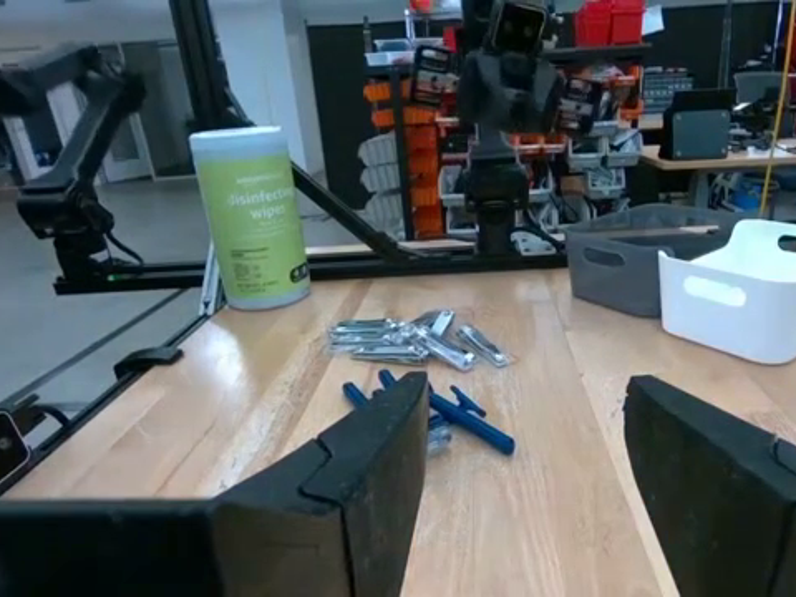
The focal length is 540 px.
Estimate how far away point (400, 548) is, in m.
0.08
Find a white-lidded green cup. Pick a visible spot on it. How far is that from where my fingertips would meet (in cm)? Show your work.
Where the fingertips would meet: pixel (524, 393), depth: about 10.9 cm
White-lidded green cup: pixel (239, 155), depth: about 58.8 cm
Ahead = object depth - fingertip depth = 58.8 - 10.9 = 47.9 cm
Right of the fingertips: about -26.7 cm
Down from the fingertips: about -18.0 cm
Total distance = sqrt(ahead^2 + right^2 + down^2) = sqrt(47.9^2 + (-26.7)^2 + (-18.0)^2) = 57.7 cm
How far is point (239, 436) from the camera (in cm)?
41.1
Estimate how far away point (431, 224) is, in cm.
259.1
